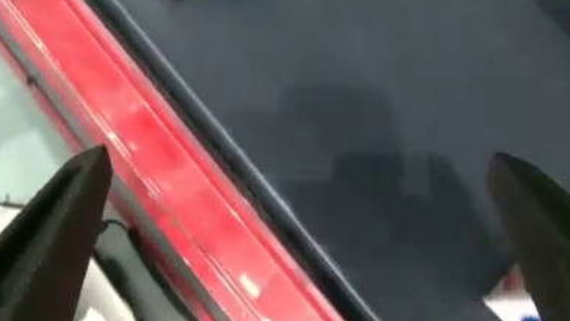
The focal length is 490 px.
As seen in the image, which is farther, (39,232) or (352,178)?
(352,178)

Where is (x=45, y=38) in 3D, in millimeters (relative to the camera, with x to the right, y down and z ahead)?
(-106, -54, 215)

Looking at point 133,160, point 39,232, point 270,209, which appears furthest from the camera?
point 133,160

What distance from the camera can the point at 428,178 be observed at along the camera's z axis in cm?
19.9

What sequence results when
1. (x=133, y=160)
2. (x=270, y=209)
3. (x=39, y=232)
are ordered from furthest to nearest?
(x=133, y=160), (x=270, y=209), (x=39, y=232)

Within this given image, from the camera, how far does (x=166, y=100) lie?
7.42 inches

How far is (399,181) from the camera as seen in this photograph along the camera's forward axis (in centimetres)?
19.6

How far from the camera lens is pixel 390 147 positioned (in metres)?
0.20

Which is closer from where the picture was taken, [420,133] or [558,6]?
[420,133]

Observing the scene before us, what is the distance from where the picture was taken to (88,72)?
20.5 cm

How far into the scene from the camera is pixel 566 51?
0.23 metres

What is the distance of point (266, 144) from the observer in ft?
0.62

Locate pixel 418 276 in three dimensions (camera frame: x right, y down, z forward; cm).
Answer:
(5.1, 4.4, 18.5)

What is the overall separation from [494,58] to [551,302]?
0.15m

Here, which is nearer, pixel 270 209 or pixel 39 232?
pixel 39 232

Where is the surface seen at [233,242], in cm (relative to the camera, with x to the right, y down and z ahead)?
(-2.1, 3.3, 19.3)

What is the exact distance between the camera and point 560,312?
95 mm

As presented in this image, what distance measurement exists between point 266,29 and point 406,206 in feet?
0.30

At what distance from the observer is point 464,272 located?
0.19m

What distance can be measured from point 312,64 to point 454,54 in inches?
2.59

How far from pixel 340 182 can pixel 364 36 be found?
2.63 inches

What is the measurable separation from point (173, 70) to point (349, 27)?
77 mm

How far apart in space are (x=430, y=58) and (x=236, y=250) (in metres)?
0.12
